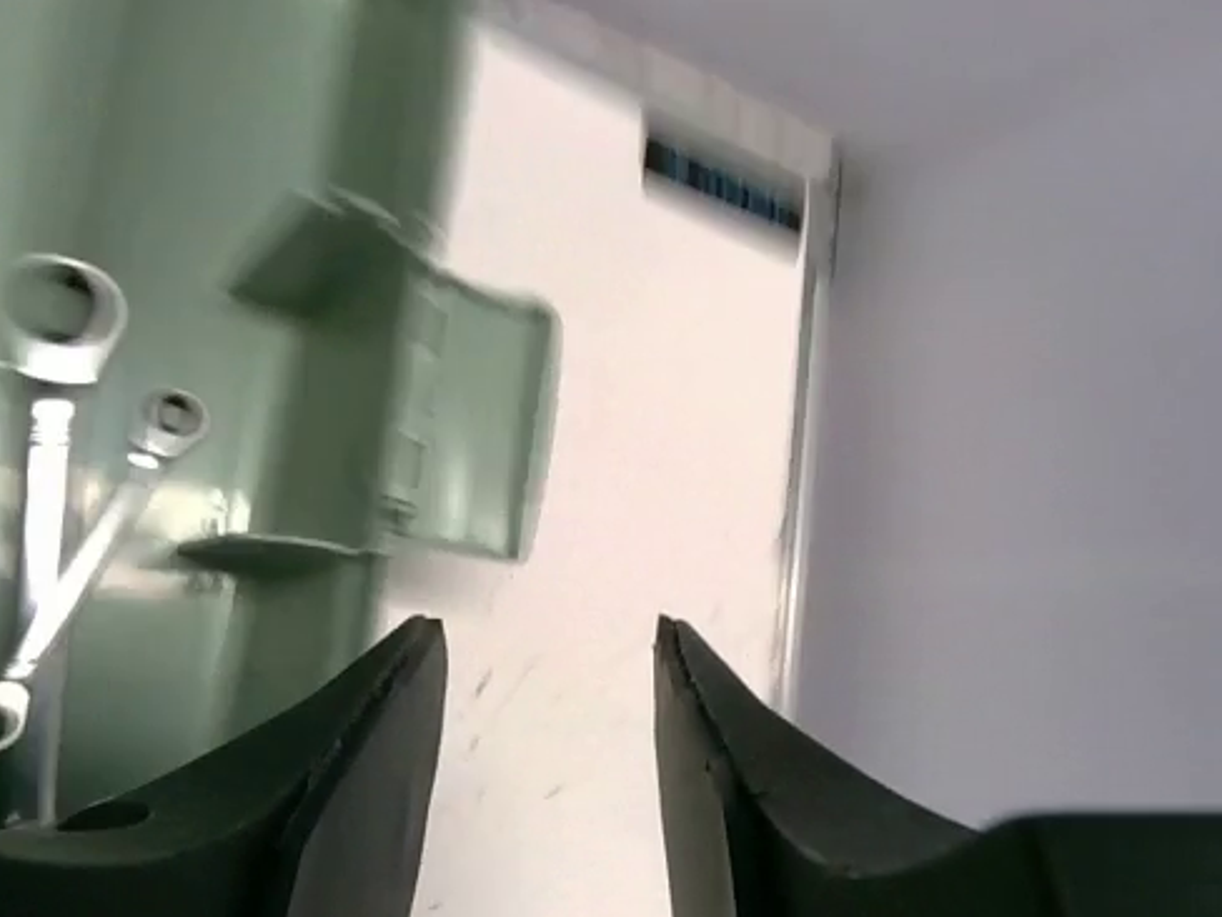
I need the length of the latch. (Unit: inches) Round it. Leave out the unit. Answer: 4
